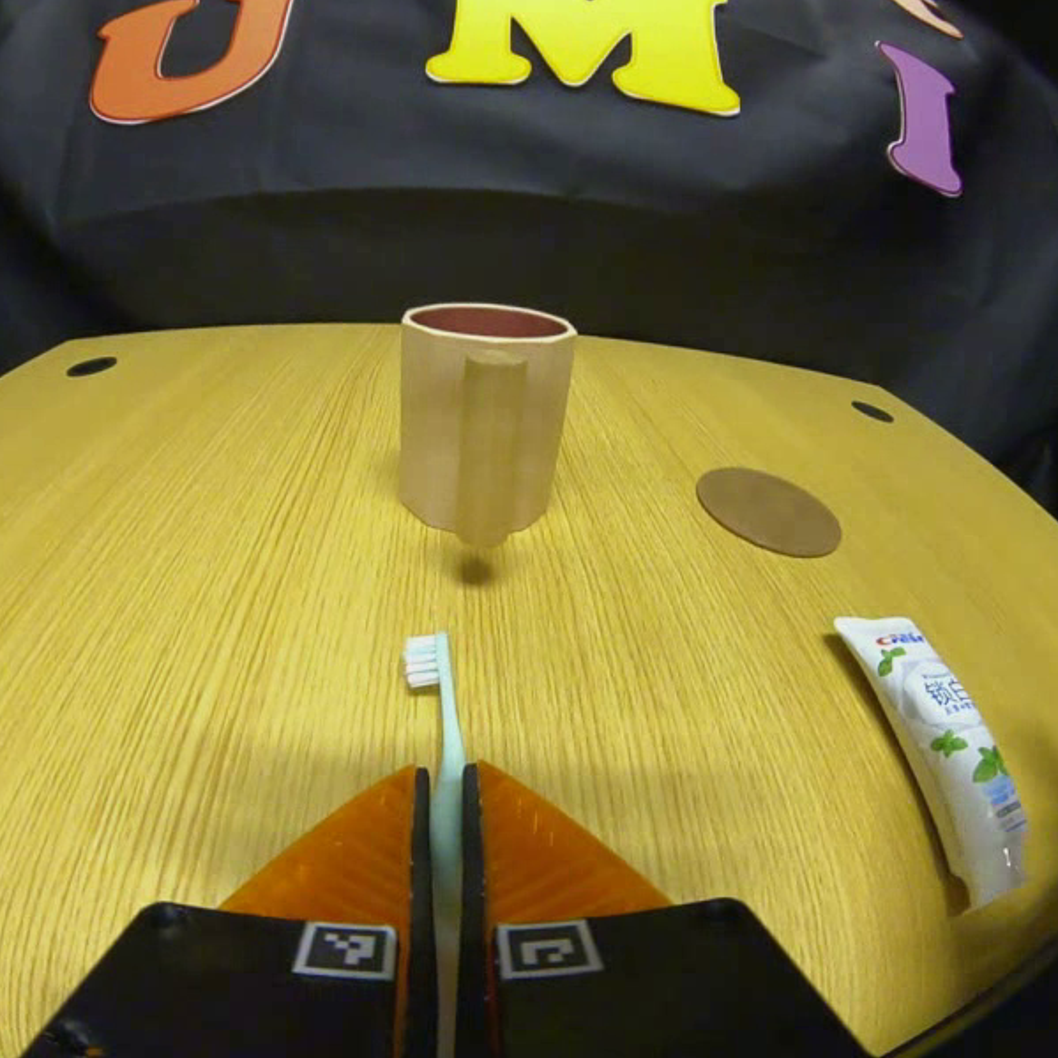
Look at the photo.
> Using only one horizontal arrow key, which one, right or left, walks a crosshair from the cup onto the toothpaste?
A) right
B) left
A)
> A caption banner slides in from one edge of the photo. From which edge, bottom or top, must it come to cover the cup before the toothpaste?
A) bottom
B) top
B)
> To slide the toothpaste to the horizontal centre of the photo, which way should it move, right or left?
A) left
B) right
A)
> Suppose I mirror this picture across its vertical axis. Would the round brown coaster at (765, 511) then appear on the right or left?
A) left
B) right
A)
> Tearing strips off a print of this image starting at its top, which of the cup or the toothpaste is torn away first?
A) the toothpaste
B) the cup
B)
